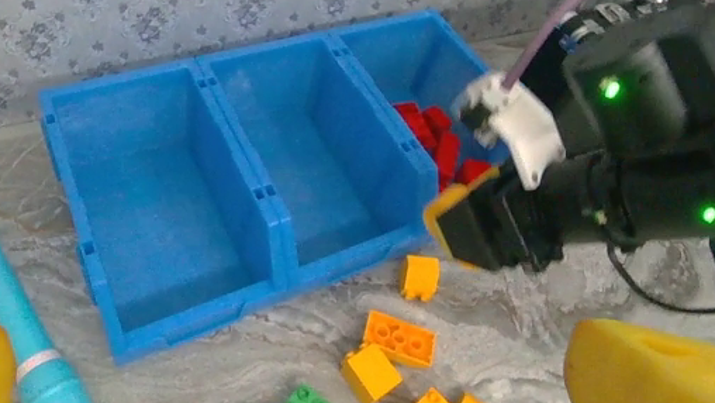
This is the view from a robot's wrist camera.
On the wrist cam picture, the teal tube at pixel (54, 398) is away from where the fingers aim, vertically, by 0.274 m down.
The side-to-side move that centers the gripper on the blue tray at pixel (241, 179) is 0.038 m to the left.
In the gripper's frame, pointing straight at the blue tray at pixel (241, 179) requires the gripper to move down.
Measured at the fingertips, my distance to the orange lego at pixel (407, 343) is 0.448 m.
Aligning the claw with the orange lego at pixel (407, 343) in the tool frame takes 0.112 m to the right and 0.306 m down.
